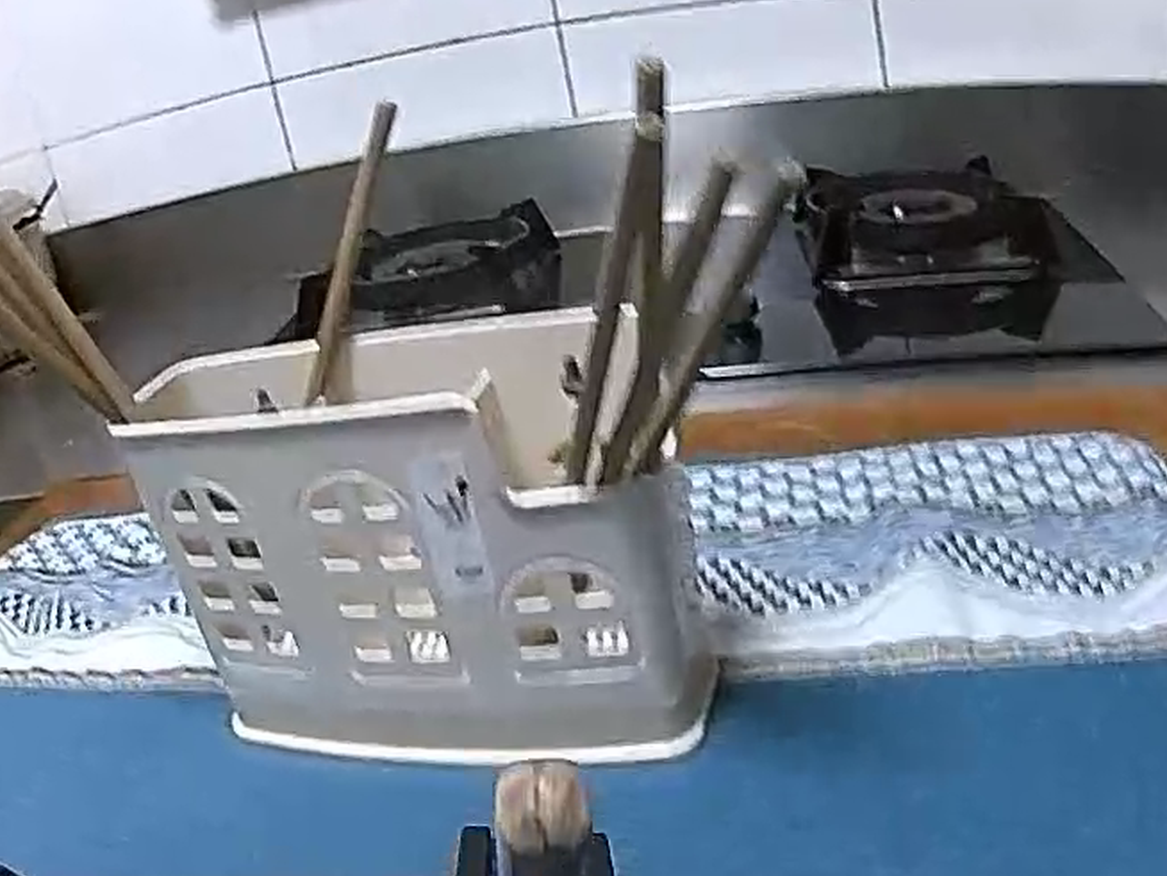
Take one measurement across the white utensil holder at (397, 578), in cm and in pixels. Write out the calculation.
True span ≈ 15.7 cm
Edge pixels: (383, 330), (444, 759)
Span in pixels = √((444 - 383)² + (759 - 330)²) = 433 px
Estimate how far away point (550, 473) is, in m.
0.39
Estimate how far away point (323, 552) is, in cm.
36.4
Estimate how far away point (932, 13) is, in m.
0.94
